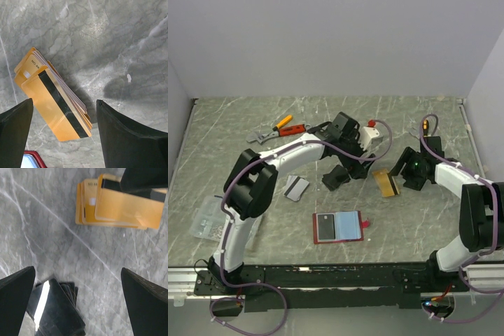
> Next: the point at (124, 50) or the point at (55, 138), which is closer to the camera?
Measured from the camera, the closer of the point at (124, 50) and the point at (55, 138) is the point at (124, 50).
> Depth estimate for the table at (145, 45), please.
From the viewpoint of this photo, the table at (145, 45) is 0.125 metres away.
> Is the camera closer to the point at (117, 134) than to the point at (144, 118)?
yes
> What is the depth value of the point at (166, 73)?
The depth at the point at (166, 73) is 0.128 metres.
